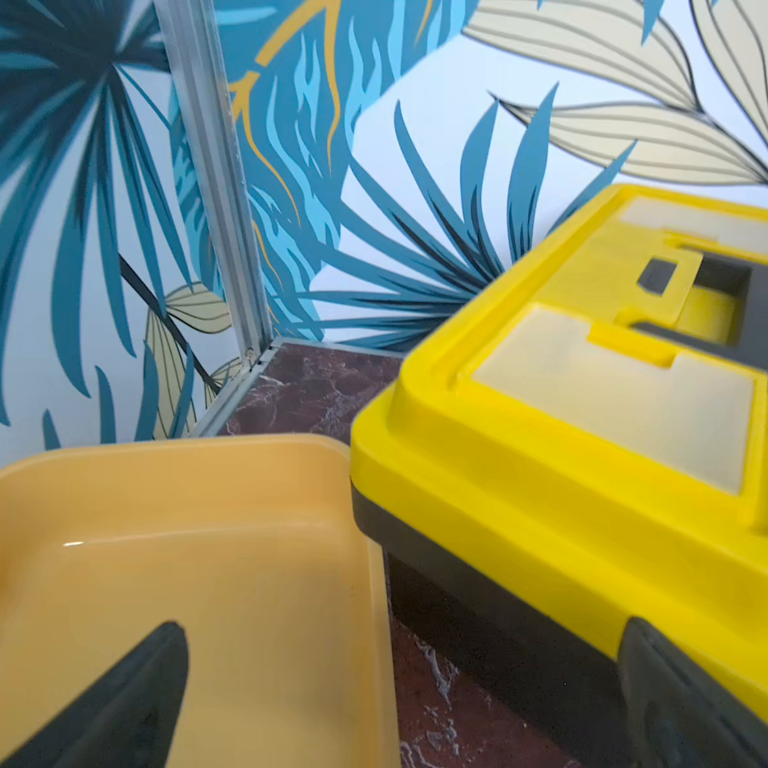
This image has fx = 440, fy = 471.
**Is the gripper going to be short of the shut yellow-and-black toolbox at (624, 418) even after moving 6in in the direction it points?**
no

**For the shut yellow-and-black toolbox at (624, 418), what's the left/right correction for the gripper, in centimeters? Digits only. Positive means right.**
+8

